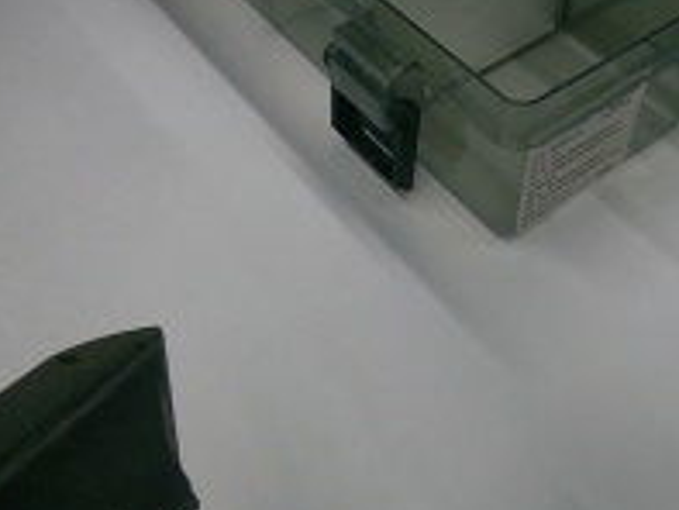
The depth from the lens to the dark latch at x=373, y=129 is 17.2 cm.
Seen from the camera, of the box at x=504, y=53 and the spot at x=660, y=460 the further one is the box at x=504, y=53.
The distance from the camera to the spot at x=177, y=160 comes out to 19.2 cm.
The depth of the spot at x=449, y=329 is 15.6 cm.
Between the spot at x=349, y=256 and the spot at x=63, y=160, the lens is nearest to the spot at x=349, y=256.
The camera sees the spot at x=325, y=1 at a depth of 17.3 cm.
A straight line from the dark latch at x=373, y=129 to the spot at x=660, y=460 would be 9.4 cm long.
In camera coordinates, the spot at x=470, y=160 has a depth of 16.0 cm.
